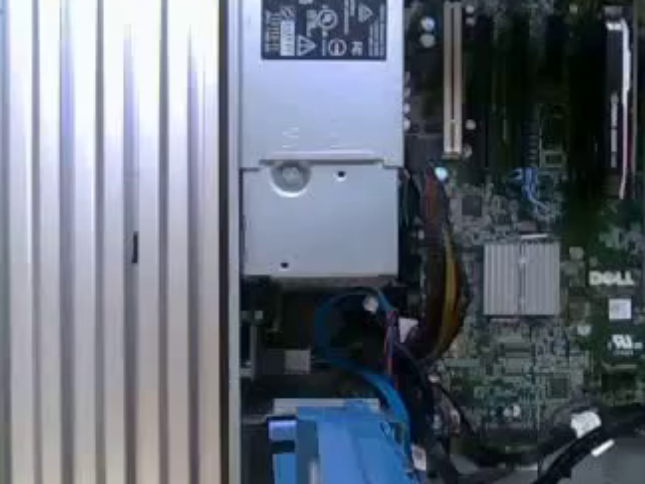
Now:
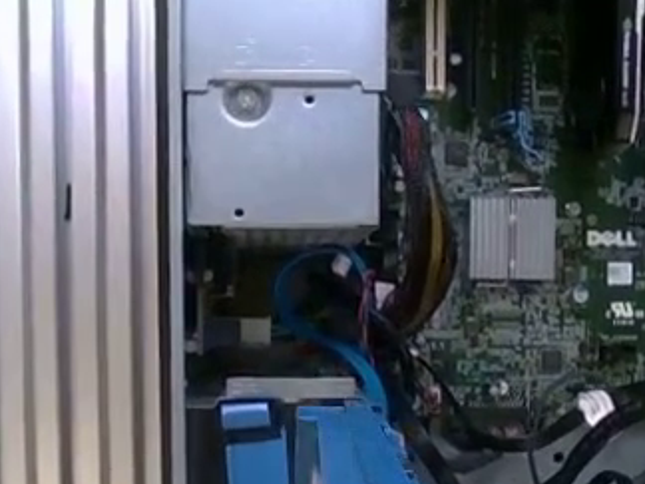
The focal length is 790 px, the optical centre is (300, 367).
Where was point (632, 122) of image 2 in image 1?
[620, 181]
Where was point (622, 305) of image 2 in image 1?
[622, 338]
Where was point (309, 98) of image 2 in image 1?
[341, 173]
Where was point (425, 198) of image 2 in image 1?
[440, 247]
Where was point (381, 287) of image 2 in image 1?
[404, 323]
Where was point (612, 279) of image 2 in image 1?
[612, 315]
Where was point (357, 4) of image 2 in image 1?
[379, 97]
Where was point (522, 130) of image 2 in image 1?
[529, 185]
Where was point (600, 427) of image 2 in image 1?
[584, 439]
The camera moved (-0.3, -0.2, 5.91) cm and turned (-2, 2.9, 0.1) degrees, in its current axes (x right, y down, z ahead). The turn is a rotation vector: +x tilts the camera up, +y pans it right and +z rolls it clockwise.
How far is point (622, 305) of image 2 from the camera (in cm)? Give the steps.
In image 1: (622, 338)
Lens distortion: small
Corrected for the turn = (622, 338) rotated by (2, -2.9, -0.1) degrees = (577, 311)
Shift in x = 577 − 622 = -45 px
Pixels from centre = 577 − 300 = 277 px
Depth = (focal length × move right − pixels from centre × move ahead) ÷ shift = (790 × (-0.3) − 277 × 5.91) ÷ (-45) = (-237 − 1637.07) ÷ (-45) = -1874.07 ÷ (-45) = 41.6 cm
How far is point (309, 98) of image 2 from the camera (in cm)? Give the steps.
In image 1: (341, 173)
Lens distortion: small
Corrected for the turn = (341, 173) rotated by (2, -2.9, -0.1) degrees = (301, 144)
Shift in y = 144 − 98 = 46 px
Pixels from centre = 144 − 367 = -223 px
Depth = (focal length × move down − pixels from centre × move ahead) ÷ shift = (790 × (-0.2) − (-223) × 5.91) ÷ 46 = (-158 − (-1317.93)) ÷ 46 = 1159.93 ÷ 46 = 25.2 cm
